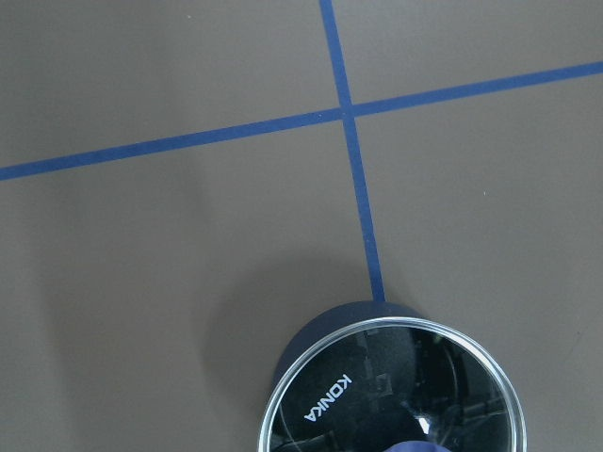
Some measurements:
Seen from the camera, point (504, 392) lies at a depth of 29 cm.
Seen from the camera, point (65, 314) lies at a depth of 36 cm.
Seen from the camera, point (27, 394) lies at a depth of 36 cm.
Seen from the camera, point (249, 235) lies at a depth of 36 cm.
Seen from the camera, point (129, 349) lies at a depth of 36 cm.
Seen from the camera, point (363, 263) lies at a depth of 37 cm.
